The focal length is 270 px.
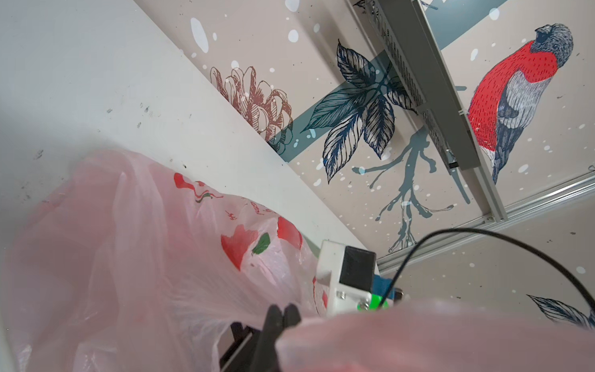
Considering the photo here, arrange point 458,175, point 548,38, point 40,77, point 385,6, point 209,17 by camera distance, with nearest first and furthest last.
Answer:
point 40,77 → point 385,6 → point 209,17 → point 548,38 → point 458,175

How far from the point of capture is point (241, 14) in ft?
1.715

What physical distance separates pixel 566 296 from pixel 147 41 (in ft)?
3.561

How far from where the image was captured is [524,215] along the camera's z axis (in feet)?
2.846

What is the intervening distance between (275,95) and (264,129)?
0.298 ft

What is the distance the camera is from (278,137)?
71.1 cm

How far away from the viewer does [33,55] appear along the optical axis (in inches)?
10.96

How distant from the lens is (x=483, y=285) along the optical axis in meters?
0.842

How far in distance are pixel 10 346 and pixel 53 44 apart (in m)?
0.312

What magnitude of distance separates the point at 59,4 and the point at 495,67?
2.733ft

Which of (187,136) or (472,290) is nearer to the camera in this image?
(187,136)

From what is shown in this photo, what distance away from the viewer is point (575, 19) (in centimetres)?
57.3

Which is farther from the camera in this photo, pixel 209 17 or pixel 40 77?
pixel 209 17

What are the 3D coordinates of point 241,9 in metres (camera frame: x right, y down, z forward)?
(-0.114, -0.336, 0.516)

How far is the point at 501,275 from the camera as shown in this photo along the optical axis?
32.61 inches

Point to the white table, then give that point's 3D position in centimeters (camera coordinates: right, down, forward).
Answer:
(3, 54), at (-30.9, -12.9, 25.3)

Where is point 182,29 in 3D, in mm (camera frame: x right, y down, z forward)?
(-242, -308, 528)

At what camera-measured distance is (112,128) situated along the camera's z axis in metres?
0.328
